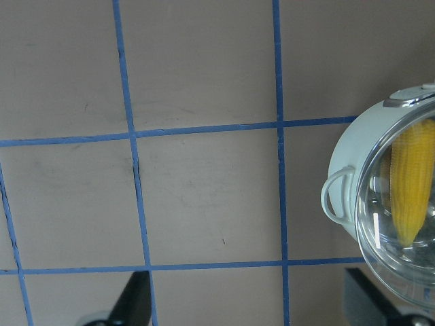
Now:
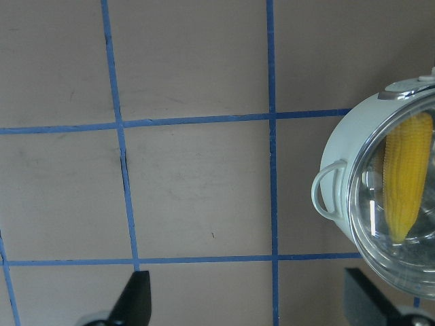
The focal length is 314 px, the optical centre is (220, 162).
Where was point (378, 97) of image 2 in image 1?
[384, 105]
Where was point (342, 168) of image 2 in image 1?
[351, 174]
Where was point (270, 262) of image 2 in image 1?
[280, 267]
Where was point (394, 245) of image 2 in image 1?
[404, 249]
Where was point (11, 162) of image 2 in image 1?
[27, 173]
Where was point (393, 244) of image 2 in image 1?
[403, 248]
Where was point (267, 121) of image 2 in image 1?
[275, 129]
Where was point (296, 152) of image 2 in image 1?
[304, 159]
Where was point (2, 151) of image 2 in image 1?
[18, 161]
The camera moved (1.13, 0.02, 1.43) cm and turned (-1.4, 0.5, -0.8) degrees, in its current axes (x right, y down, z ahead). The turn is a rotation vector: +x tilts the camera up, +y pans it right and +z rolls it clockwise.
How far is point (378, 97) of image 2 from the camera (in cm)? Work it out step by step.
Match in image 1: (384, 105)
Lens distortion: small
Without the rotation = (384, 105) rotated by (1.4, -0.5, 0.8) degrees = (382, 100)
Parallax in x = 382 − 378 = 4 px, too small to triangulate
Estimated depth ≈ 40.6 cm
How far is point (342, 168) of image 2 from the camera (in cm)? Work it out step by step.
Match in image 1: (351, 174)
Lens distortion: small
Without the rotation = (351, 174) rotated by (1.4, -0.5, 0.8) degrees = (348, 168)
Parallax in x = 348 − 342 = 6 px, too small to triangulate
Estimated depth ≈ 37.3 cm
